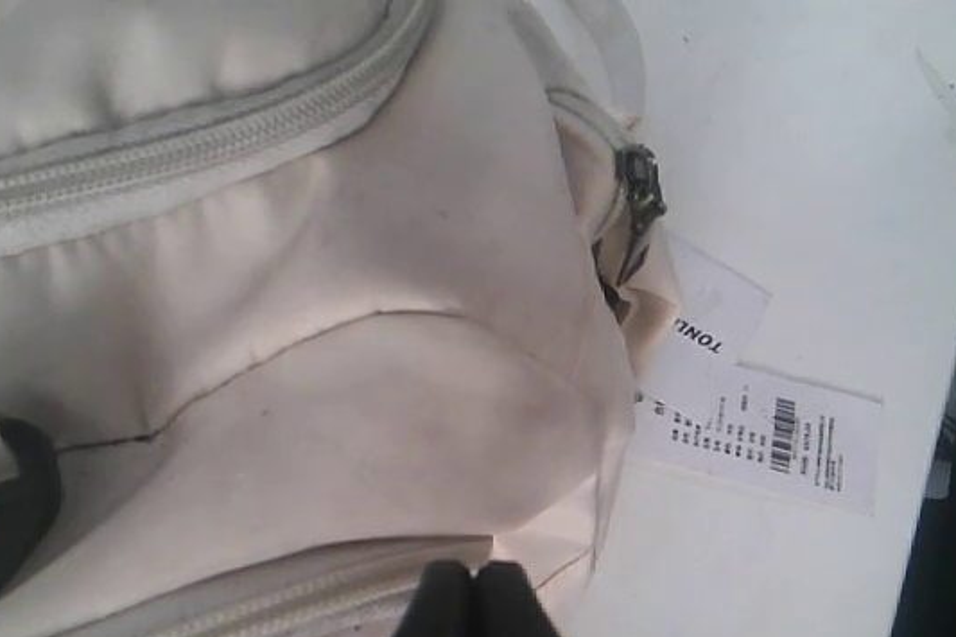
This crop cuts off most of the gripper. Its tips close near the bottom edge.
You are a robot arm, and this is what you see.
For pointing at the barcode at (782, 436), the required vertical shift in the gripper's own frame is down.
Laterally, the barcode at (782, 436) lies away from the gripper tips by 12.6 centimetres to the right.
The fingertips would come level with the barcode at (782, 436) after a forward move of 22.2 centimetres.
